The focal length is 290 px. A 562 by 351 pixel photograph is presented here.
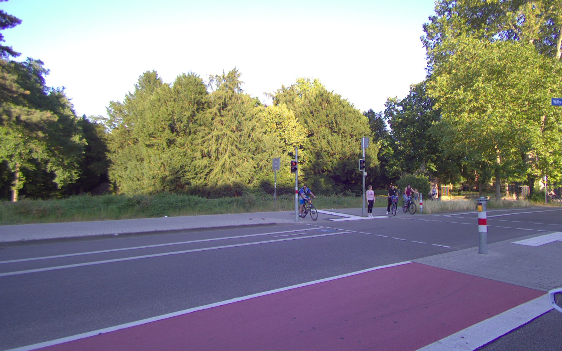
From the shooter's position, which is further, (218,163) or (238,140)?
(238,140)

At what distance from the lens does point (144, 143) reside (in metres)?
34.7

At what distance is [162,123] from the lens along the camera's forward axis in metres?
32.1

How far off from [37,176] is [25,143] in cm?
1175

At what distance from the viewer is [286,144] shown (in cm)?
3876

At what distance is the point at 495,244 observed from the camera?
751 centimetres

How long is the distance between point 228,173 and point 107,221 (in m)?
22.4

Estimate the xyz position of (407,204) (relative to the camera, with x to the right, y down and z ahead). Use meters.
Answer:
(8.02, 1.63, 18.61)

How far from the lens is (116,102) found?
4435 centimetres

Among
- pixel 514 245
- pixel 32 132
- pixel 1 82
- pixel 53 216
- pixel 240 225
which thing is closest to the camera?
pixel 514 245

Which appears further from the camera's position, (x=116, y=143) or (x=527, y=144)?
(x=116, y=143)

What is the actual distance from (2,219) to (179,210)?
7.04m

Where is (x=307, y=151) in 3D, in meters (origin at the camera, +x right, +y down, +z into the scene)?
(3.40, -3.54, 40.20)

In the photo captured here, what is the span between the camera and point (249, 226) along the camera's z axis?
460 inches

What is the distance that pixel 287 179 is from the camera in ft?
113

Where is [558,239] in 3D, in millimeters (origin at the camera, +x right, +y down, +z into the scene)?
(7559, 1648, 7911)

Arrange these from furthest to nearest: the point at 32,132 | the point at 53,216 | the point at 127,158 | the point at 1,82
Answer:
1. the point at 127,158
2. the point at 32,132
3. the point at 1,82
4. the point at 53,216

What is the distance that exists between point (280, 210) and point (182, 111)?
22953 mm

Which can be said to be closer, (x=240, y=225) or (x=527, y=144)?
(x=240, y=225)

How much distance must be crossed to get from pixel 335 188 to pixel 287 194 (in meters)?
8.15

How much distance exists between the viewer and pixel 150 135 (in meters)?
33.3

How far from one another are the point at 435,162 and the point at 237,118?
3359cm

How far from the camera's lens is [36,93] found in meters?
33.3
